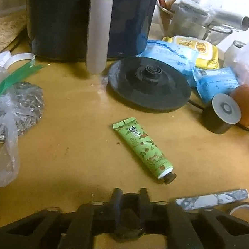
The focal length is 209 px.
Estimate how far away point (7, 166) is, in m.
0.200
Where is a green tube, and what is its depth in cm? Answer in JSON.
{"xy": [144, 150], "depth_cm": 23.5}
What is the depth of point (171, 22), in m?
0.402
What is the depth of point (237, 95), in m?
0.303
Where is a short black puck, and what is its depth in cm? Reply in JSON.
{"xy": [222, 114], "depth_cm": 27.6}
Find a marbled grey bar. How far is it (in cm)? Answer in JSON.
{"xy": [212, 200], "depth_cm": 22.4}
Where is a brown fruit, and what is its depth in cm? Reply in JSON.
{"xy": [248, 104], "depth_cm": 29.4}
